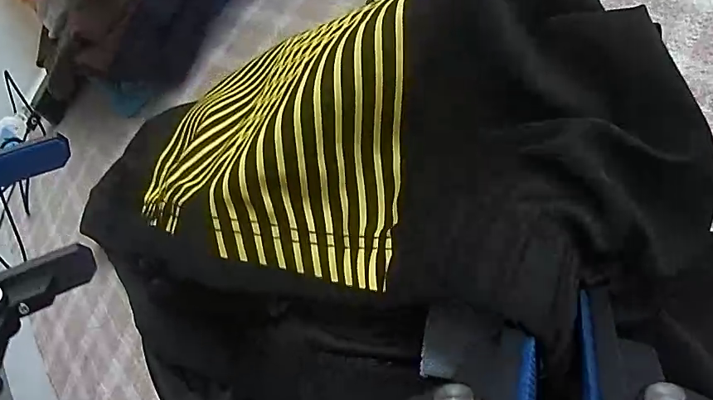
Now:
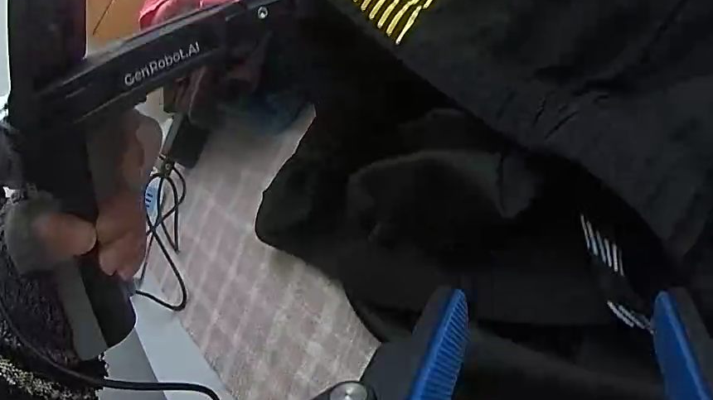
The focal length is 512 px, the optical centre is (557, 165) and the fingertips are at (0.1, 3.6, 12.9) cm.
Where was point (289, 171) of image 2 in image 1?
[114, 179]
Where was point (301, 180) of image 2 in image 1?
[122, 190]
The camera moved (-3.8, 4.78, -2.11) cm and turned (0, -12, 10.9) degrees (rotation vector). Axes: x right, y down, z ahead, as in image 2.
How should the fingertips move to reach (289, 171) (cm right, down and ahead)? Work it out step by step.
In image 1: (114, 179)
Lens distortion: too large to triangulate
Depth by eye ≈ 28.3 cm
Right of the camera ≈ -16.4 cm
Down from the camera ≈ 0.4 cm
From the fingertips = (right, down, depth) - fingertips = (-16.4, 0.4, 28.3) - (0.1, 3.6, 12.9) = (-16.5, -3.2, 15.4) cm
Between the fingers? no
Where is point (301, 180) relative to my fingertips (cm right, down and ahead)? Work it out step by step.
In image 1: (122, 190)
Lens distortion: too large to triangulate
Depth by eye ≈ 27.5 cm
Right of the camera ≈ -15.1 cm
Down from the camera ≈ 0.9 cm
From the fingertips = (right, down, depth) - fingertips = (-15.1, 0.9, 27.5) - (0.1, 3.6, 12.9) = (-15.2, -2.7, 14.6) cm
Between the fingers? no
